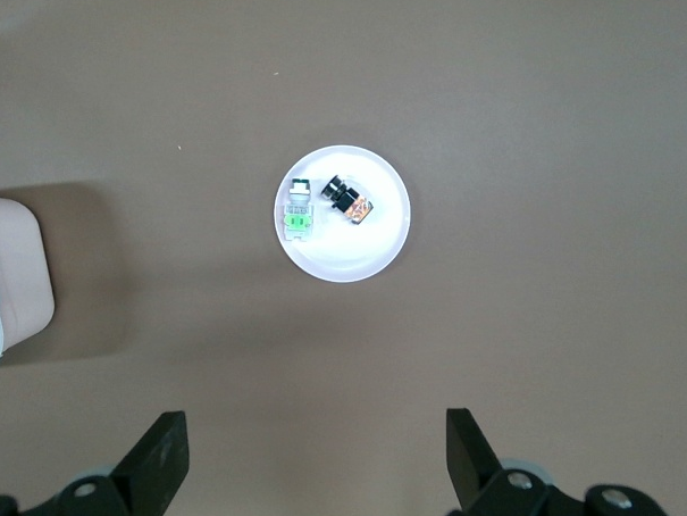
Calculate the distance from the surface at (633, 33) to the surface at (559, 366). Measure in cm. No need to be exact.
About 46 cm
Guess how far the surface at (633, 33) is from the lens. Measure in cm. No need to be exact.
About 57 cm
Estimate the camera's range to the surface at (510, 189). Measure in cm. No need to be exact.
About 60 cm
